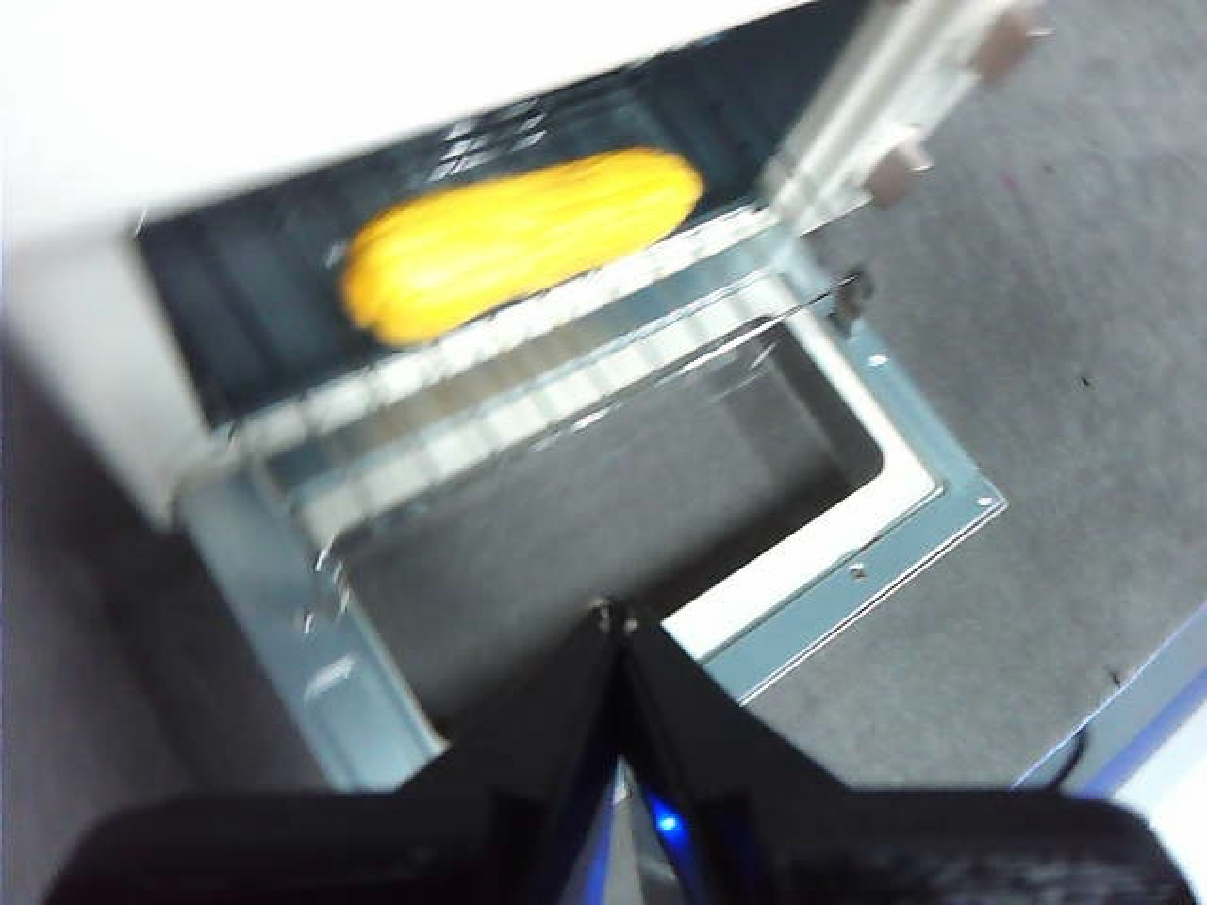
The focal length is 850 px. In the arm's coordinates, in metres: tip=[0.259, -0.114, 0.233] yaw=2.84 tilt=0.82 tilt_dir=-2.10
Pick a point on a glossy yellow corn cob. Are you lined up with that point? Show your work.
Glossy yellow corn cob: pixel (446, 255)
Spot straight below the gripper: (485, 779)
Offset right in the image ≈ -0.031 m
Offset up in the image ≈ 0.140 m
Image right, in the arm's axes = (cos(yaw), sin(yaw)) = (cos(2.84), sin(2.84)) = (-0.955, 0.297)
Image up, in the arm's axes = (-sin(yaw), cos(yaw)) = (-0.297, -0.955)
Move = offset right * image right + offset up * image up = -0.031 * (-0.955, 0.297) + 0.140 * (-0.297, -0.955) = (-0.012, -0.143) m
Target = tip + move = (0.259, -0.114) + (-0.012, -0.143) = (0.247, -0.257) m
Distance to move = sqrt((-0.012)^2 + (-0.143)^2) = 0.144 m
Lined up (within 0.02 m)? 0.144 >= 0.02, so no
